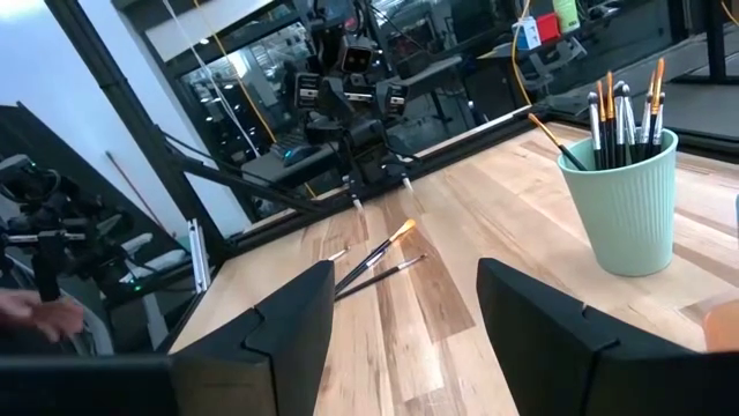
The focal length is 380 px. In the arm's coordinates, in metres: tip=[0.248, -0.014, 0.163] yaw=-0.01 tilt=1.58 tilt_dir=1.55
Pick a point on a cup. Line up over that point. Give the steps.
Cup: at (625, 195)
Where the gripper would land: below the picture
Error right in the picture ≈ 0.146 m
Error up in the picture ≈ 0.167 m
Picture right, in the arm's axes = (cos(yaw), sin(yaw)) = (cos(-0.01), sin(-0.01)) = (1.000, -0.010)
Picture up, in the arm's axes = (-sin(yaw), cos(yaw)) = (0.010, 1.000)
Move = error right × picture right + error up × picture up = 0.146 × (1.000, -0.010) + 0.167 × (0.010, 1.000) = (0.148, 0.166) m
Goal = tip + move = (0.248, -0.014) + (0.148, 0.166) = (0.396, 0.152) m
Distance to move = √(0.148² + 0.166²) = 0.222 m
Lined up before the move (within 0.02 m)? 0.222 ≥ 0.02, so no
